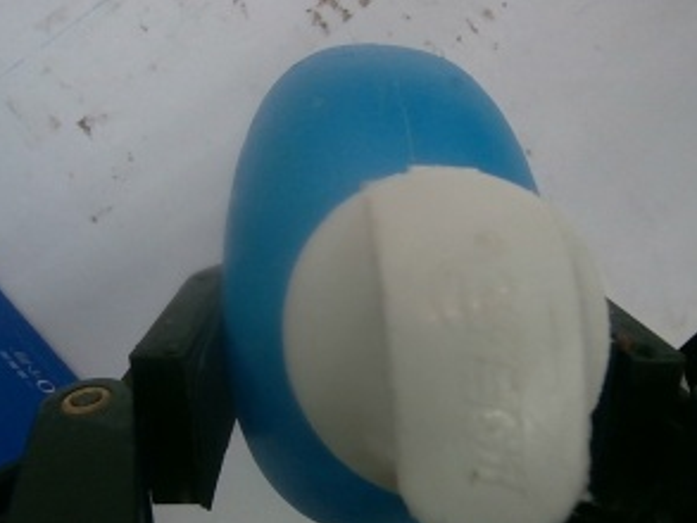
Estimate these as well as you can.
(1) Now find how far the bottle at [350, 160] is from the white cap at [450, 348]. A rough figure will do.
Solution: 4 cm
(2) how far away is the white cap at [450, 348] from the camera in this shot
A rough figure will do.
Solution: 4 cm
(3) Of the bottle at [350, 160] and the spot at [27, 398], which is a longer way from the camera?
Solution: the spot at [27, 398]
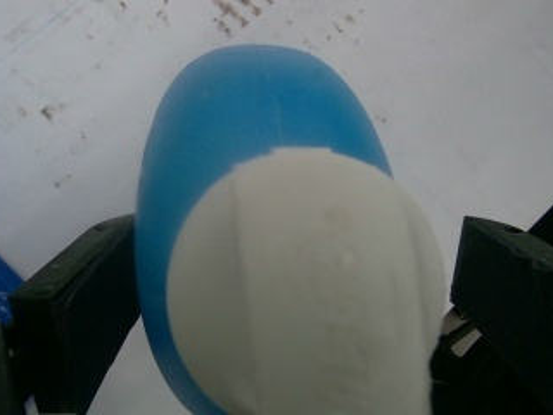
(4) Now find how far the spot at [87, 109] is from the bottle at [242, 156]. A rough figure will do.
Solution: 21 cm
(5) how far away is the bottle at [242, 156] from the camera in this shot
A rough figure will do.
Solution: 5 cm
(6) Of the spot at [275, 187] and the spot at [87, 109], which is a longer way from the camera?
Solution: the spot at [87, 109]
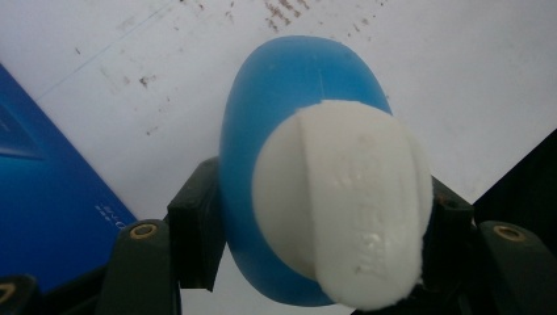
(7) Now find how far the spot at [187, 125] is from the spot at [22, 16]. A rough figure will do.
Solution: 16 cm
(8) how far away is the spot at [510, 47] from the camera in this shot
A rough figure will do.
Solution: 26 cm
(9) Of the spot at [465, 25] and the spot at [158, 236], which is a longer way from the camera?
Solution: the spot at [465, 25]
